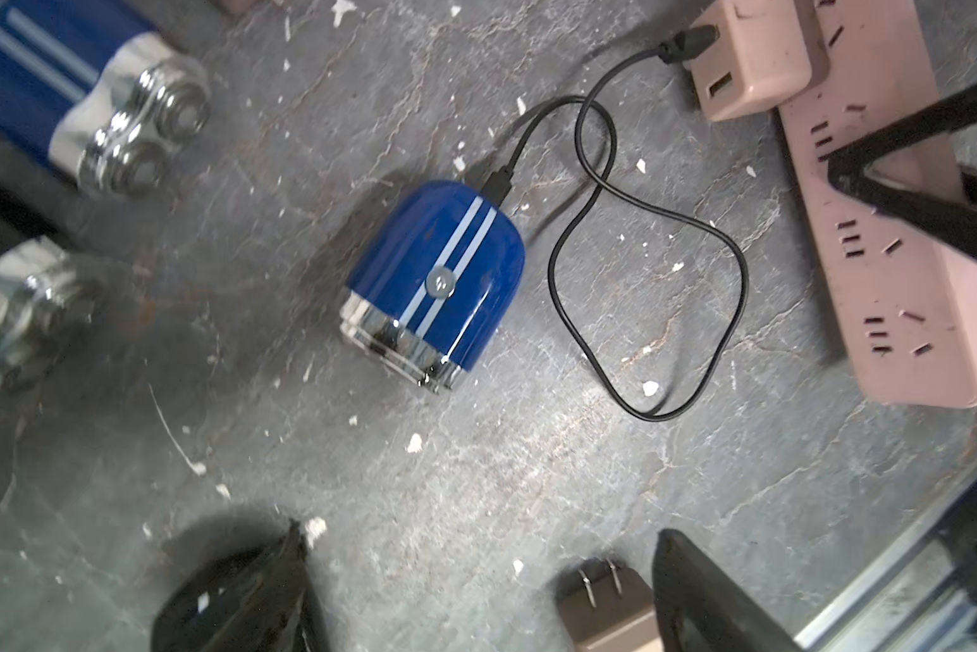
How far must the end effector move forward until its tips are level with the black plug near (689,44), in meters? 0.136 m.
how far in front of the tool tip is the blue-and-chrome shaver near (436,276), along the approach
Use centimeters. 7.6 cm.
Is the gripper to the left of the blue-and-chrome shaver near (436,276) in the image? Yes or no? No.
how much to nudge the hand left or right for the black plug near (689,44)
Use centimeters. 8.5 cm right.
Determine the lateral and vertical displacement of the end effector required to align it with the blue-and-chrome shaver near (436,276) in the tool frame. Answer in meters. 0.014 m left; 0.035 m up.
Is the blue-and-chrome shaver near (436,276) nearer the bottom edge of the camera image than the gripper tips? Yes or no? No.
